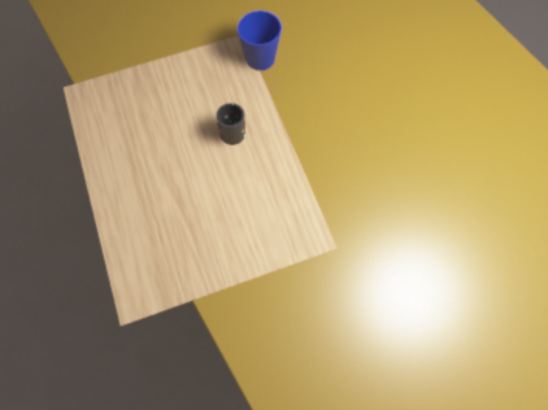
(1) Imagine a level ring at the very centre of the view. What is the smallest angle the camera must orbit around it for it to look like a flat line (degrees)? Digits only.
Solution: 68
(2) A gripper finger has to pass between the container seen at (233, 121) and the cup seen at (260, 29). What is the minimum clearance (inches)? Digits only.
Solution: 5
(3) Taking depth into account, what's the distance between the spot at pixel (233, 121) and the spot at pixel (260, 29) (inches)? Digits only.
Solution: 8
